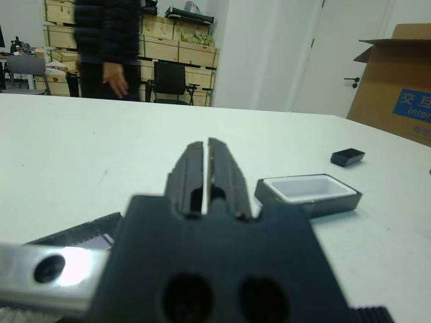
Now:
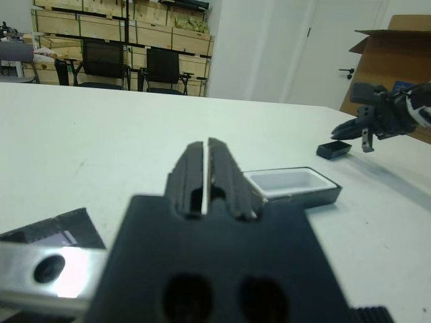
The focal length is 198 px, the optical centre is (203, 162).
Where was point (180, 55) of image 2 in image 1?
[186, 67]
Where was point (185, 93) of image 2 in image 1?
[191, 103]
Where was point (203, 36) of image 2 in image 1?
[208, 49]
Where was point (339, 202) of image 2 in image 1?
[359, 208]
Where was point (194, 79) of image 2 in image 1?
[200, 90]
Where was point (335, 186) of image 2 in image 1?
[355, 192]
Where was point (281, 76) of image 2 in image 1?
[286, 86]
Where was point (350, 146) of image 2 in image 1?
[363, 153]
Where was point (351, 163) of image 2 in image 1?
[366, 170]
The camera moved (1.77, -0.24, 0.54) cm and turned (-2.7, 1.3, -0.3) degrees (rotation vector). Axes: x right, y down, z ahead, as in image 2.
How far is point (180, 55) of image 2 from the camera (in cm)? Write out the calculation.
Match in image 1: (186, 67)
Lens distortion: small
Corrected for the turn = (186, 67) rotated by (2.7, -1.3, 0.3) degrees = (182, 55)
Disparity in x = 182 − 180 = 2 px, too small to triangulate
Depth by eye ≈ 218.6 cm
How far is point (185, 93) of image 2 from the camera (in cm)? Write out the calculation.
Match in image 1: (191, 103)
Lens distortion: small
Corrected for the turn = (191, 103) rotated by (2.7, -1.3, 0.3) degrees = (187, 93)
Disparity in x = 187 − 185 = 2 px, too small to triangulate
Depth by eye ≈ 225.6 cm
